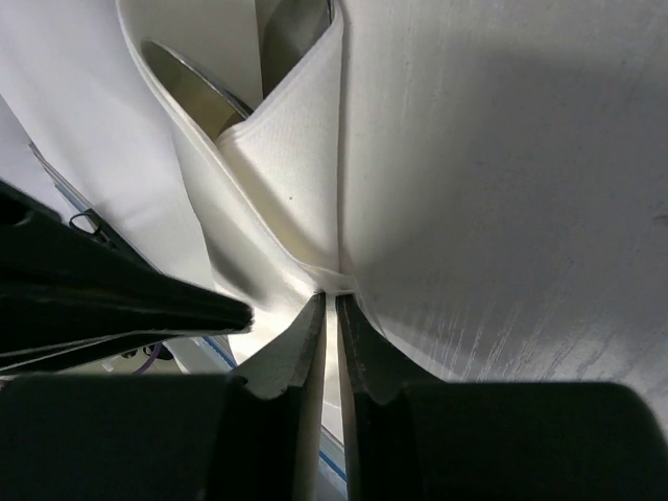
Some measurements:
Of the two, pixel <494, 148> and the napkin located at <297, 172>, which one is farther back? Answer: The napkin located at <297, 172> sits farther back.
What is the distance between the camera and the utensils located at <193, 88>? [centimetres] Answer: 11.9 centimetres, roughly.
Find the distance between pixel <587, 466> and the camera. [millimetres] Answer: That's 29 millimetres.
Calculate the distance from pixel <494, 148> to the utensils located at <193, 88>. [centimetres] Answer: It's about 8.8 centimetres.
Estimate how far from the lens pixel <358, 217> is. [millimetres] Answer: I'd say 119 millimetres.
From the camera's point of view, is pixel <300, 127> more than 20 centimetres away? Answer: no
